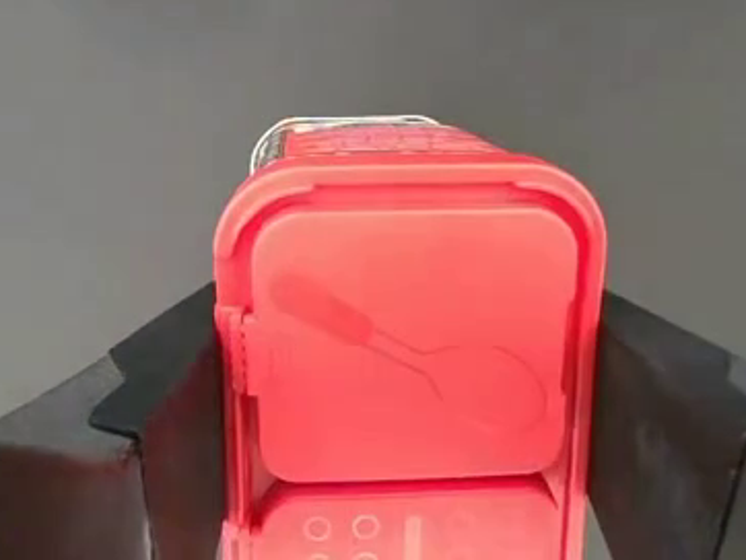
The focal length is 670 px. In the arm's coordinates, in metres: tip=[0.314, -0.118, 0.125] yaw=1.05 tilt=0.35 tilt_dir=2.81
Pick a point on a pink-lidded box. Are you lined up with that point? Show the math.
Pink-lidded box: at (404, 342)
Going straight down, the gripper lands at: (394, 313)
Gap right in the picture ≈ 0.001 m
Gap up in the picture ≈ 0.003 m
Picture right, in the arm's axes = (cos(yaw), sin(yaw)) = (cos(1.05), sin(1.05)) = (0.498, 0.867)
Picture up, in the arm's axes = (-sin(yaw), cos(yaw)) = (-0.867, 0.498)
Move = gap right × picture right + gap up × picture up = 0.001 × (0.498, 0.867) + 0.003 × (-0.867, 0.498) = (-0.002, 0.002) m
Target = tip + move = (0.314, -0.118) + (-0.002, 0.002) = (0.312, -0.116) m
Distance to move = √((-0.002)² + 0.002²) = 0.003 m
Lined up (within 0.02 m)? 0.003 < 0.02, so yes
